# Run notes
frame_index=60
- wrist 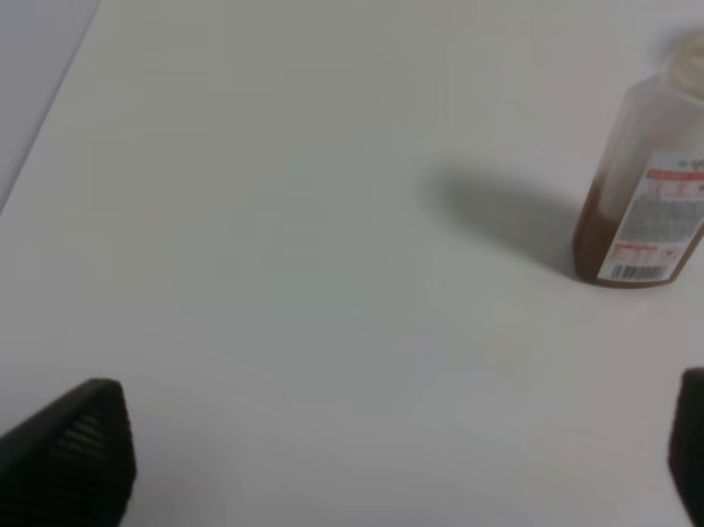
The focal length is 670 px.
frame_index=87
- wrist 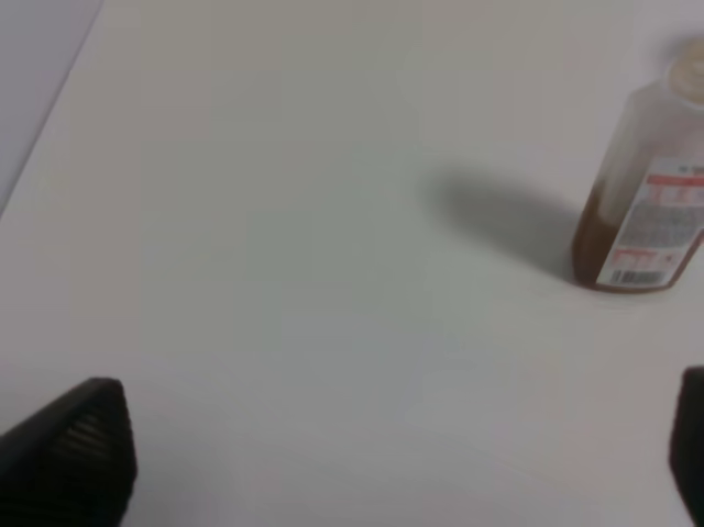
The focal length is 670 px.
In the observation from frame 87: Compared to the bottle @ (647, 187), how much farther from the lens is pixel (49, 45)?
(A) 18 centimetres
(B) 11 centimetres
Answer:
(A)
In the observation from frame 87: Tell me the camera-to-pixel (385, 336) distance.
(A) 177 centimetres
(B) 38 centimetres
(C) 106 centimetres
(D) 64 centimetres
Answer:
(B)
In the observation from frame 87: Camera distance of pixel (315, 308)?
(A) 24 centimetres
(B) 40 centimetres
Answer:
(B)
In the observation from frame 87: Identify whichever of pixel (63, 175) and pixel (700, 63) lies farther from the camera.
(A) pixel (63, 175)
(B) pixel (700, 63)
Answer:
(A)
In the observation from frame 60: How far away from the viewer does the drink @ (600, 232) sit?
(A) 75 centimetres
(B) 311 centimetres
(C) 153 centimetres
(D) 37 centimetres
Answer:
(D)
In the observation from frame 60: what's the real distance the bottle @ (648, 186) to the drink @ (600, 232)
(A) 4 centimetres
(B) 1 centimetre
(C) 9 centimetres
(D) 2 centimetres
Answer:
(A)
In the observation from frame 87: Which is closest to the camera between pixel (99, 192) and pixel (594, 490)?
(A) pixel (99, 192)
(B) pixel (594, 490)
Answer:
(B)
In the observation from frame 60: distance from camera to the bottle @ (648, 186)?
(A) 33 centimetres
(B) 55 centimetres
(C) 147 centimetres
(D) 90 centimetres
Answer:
(A)
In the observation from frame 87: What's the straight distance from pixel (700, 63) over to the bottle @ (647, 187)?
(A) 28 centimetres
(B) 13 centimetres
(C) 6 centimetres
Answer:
(C)
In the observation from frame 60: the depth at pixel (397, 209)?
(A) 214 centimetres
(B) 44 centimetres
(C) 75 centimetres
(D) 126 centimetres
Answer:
(B)
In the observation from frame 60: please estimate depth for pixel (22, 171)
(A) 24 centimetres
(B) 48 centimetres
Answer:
(B)
